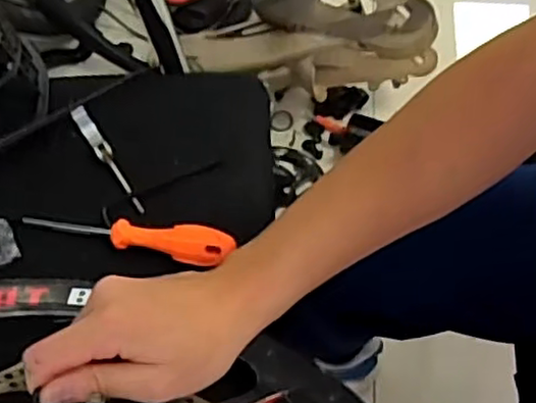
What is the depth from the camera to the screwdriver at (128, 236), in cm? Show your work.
Edge pixels: (21, 223), (236, 249)
Physical size parallel to the image plane ≈ 18.6 cm
Size in pixels = √((236 - 21)² + (249 - 223)²) = 217 px
Focal length ≈ 690 px
Distance from the camera = focal length · physical size / size in pixels = 690 · 18.6 / 217 = 59.1 cm
